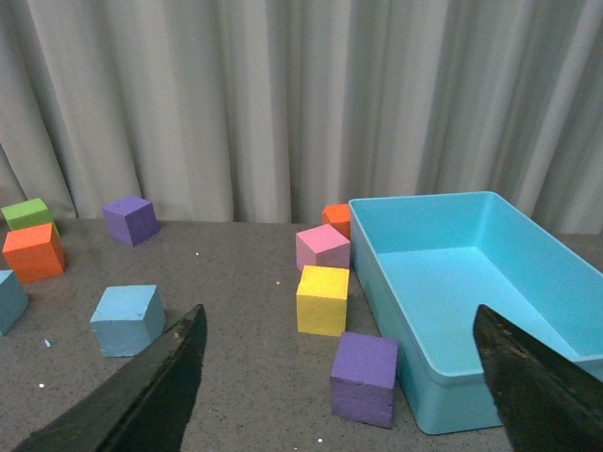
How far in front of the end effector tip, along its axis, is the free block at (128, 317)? Something like 233 millimeters.
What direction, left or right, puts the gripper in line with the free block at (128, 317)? I'd say left.
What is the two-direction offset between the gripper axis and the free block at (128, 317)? You'd move 201 millimeters to the left and 221 millimeters down.
